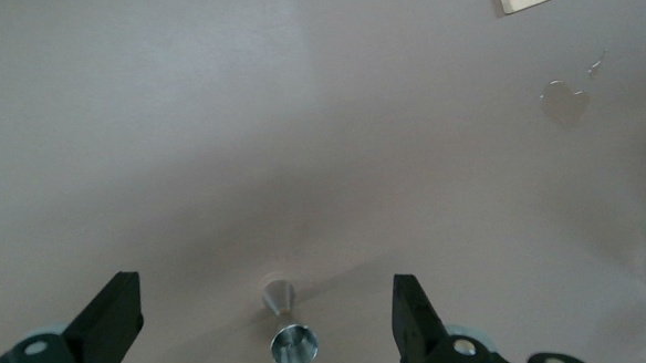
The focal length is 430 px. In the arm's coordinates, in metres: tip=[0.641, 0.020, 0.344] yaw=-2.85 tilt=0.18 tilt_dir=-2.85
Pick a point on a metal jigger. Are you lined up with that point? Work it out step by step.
Metal jigger: pixel (293, 346)
Spot straight below the gripper: (234, 146)
Error right in the picture ≈ 0.051 m
Error up in the picture ≈ -0.197 m
Picture right, in the arm's axes = (cos(yaw), sin(yaw)) = (cos(-2.85), sin(-2.85)) = (-0.958, -0.287)
Picture up, in the arm's axes = (-sin(yaw), cos(yaw)) = (0.287, -0.958)
Move = error right × picture right + error up × picture up = 0.051 × (-0.958, -0.287) + (-0.197) × (0.287, -0.958) = (-0.105, 0.174) m
New position = tip + move = (0.641, 0.020) + (-0.105, 0.174) = (0.536, 0.194) m
Length of the move = √((-0.105)² + 0.174²) = 0.203 m
Lined up (within 0.02 m)? 0.203 ≥ 0.02, so no
